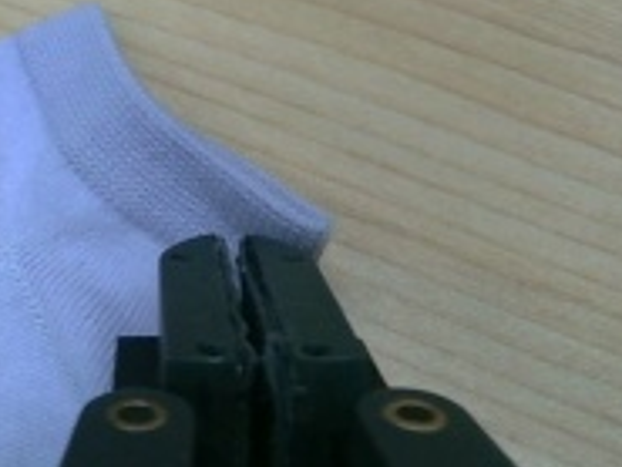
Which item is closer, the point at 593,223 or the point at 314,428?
the point at 314,428

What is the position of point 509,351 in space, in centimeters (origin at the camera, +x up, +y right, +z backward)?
(-1.8, 2.9, -11.8)

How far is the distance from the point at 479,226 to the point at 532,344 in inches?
0.81

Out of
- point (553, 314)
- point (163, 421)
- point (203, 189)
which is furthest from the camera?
point (553, 314)

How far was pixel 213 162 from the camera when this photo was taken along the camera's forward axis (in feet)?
0.324

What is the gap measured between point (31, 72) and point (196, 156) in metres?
0.036

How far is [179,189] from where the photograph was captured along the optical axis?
0.324 ft

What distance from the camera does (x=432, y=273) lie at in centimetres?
12.2

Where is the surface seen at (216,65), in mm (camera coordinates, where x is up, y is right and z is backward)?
(31, -18, -135)

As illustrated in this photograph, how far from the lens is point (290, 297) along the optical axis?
85mm

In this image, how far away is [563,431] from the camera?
11.4 cm

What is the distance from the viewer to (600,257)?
0.416 ft

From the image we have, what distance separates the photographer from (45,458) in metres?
0.083

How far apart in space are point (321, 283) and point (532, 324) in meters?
0.046

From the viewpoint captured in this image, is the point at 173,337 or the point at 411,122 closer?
the point at 173,337

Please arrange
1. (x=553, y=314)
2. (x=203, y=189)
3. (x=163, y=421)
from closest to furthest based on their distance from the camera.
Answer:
1. (x=163, y=421)
2. (x=203, y=189)
3. (x=553, y=314)

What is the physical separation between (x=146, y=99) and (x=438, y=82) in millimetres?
58

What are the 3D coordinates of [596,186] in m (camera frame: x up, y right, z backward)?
(0.008, 0.046, -0.132)

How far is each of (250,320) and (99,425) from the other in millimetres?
27

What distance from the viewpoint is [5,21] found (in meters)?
0.134

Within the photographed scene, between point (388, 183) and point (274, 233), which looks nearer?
point (274, 233)

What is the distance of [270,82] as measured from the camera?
0.134 meters

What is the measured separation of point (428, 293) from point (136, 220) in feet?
0.160
